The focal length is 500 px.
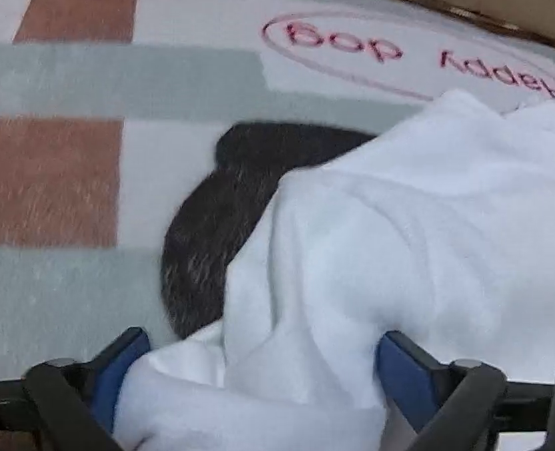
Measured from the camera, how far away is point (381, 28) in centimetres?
32.3

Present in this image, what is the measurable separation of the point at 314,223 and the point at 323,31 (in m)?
0.187

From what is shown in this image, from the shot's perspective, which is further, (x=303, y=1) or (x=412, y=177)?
(x=303, y=1)

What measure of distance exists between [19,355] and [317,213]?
110mm

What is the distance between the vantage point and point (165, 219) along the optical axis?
7.52 inches

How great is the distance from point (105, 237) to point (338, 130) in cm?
12.5

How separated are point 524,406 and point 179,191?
0.497 ft

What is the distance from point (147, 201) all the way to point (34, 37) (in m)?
0.133

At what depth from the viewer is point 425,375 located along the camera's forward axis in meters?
0.112

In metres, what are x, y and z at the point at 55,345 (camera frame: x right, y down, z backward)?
(-0.073, 0.039, -0.151)

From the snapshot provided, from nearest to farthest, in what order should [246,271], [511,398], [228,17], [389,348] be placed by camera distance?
[511,398] < [389,348] < [246,271] < [228,17]

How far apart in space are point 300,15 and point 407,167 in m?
0.162

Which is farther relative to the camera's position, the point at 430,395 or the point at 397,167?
the point at 397,167

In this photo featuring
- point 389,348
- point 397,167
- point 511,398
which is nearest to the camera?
point 511,398

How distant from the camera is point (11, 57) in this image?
8.90 inches

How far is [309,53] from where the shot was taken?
0.924ft

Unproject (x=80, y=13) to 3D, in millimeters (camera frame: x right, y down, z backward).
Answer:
(-115, -125, -261)

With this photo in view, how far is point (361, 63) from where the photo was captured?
28.6 centimetres

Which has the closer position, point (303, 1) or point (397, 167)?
point (397, 167)

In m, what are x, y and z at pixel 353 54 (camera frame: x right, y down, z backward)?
(0.047, -0.104, -0.291)

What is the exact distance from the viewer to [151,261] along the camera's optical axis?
0.179m

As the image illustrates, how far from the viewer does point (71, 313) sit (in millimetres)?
159

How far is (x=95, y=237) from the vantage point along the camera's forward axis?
178 millimetres
